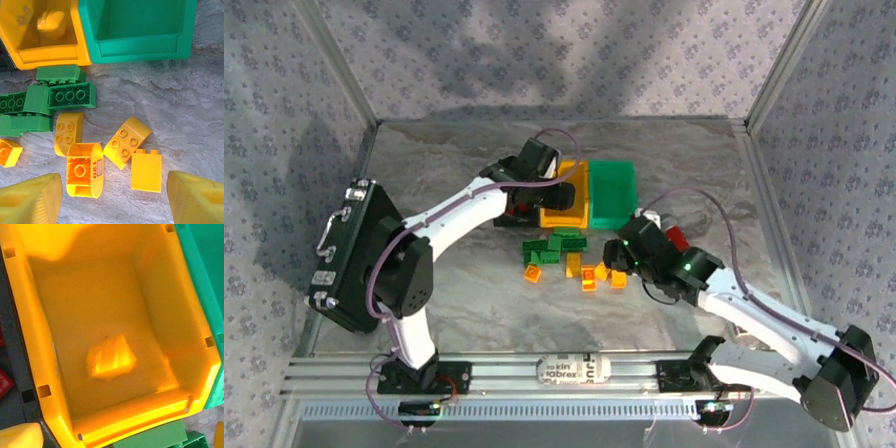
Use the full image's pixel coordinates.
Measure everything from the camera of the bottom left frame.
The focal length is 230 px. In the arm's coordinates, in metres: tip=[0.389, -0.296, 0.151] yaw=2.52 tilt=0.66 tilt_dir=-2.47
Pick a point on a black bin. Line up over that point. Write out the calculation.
Black bin: at (0, 297)
Spot straight below the gripper: (104, 415)
Error right in the image ≈ -0.068 m
Error up in the image ≈ 0.074 m
Image right, in the arm's axes = (cos(yaw), sin(yaw)) = (cos(2.52), sin(2.52)) = (-0.813, 0.582)
Image up, in the arm's axes = (-sin(yaw), cos(yaw)) = (-0.582, -0.813)
Move = error right · image right + error up · image up = -0.068 · (-0.813, 0.582) + 0.074 · (-0.582, -0.813) = (0.012, -0.100) m
New position = tip + move = (0.389, -0.296) + (0.012, -0.100) = (0.401, -0.396) m
Distance to move = √(0.012² + (-0.100)²) = 0.101 m
Lined up to begin with (within 0.02 m)? 0.101 ≥ 0.02, so no
